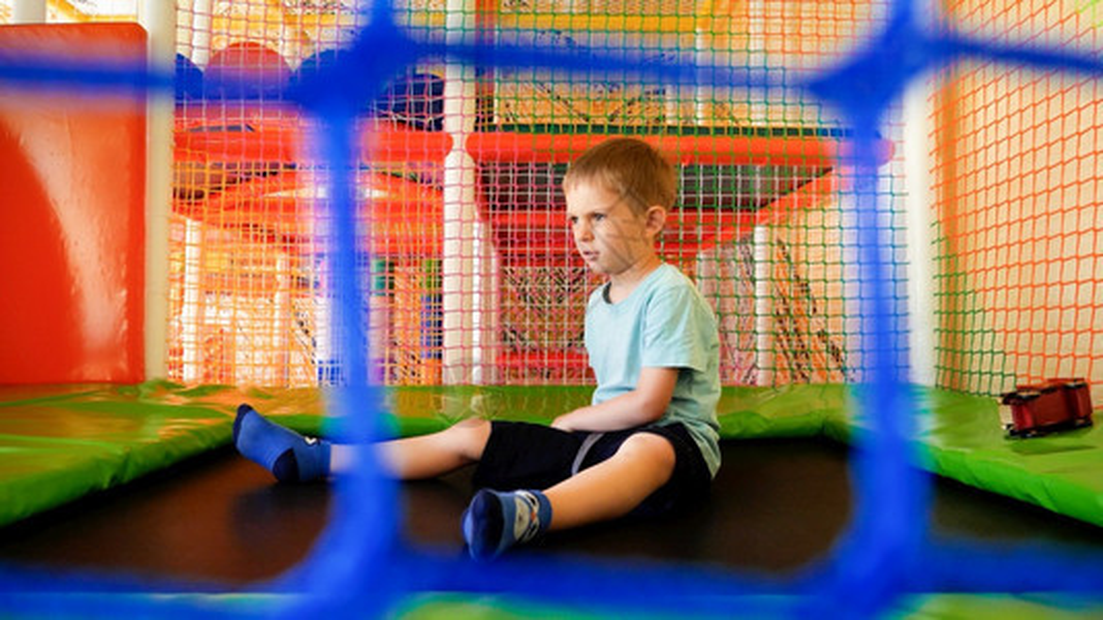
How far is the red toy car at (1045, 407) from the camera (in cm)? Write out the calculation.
Opposite edges: (999, 416), (1091, 399)
True span ≈ 14.1 cm
Apparent span = √((1091 - 999)² + (416 - 399)²) = 94 px
Focal length ≈ 780 px
Distance from the camera = focal length × true span / apparent span = 780 × 14.1 / 94 = 117.0 cm
